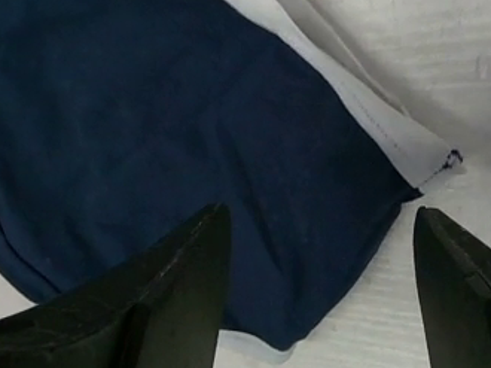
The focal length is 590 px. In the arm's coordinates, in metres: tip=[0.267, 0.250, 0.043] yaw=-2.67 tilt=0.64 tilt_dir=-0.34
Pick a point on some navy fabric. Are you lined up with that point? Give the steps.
Navy fabric: at (76, 97)
Where the gripper would land if lowered straight down: (364, 158)
Error right in the image: about -0.118 m
Error up in the image: about 0.000 m
Image right, in the arm's axes = (cos(yaw), sin(yaw)) = (cos(-2.67), sin(-2.67)) = (-0.891, -0.454)
Image up, in the arm's axes = (-sin(yaw), cos(yaw)) = (0.454, -0.891)
Move = error right * image right + error up * image up = -0.118 * (-0.891, -0.454) + 0.000 * (0.454, -0.891) = (0.105, 0.054) m
Goal = tip + move = (0.267, 0.250) + (0.105, 0.054) = (0.372, 0.304) m
Distance to move = sqrt(0.105^2 + 0.054^2) = 0.118 m
Lined up (within 0.02 m)? 0.118 >= 0.02, so no
